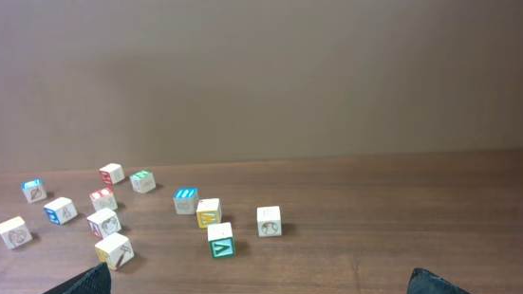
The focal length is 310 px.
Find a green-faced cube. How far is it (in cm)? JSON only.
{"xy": [220, 240], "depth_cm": 36.9}
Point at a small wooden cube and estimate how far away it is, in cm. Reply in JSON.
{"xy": [113, 248], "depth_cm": 36.8}
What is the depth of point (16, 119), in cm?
64.2
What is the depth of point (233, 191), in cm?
52.7
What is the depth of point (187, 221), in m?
0.458
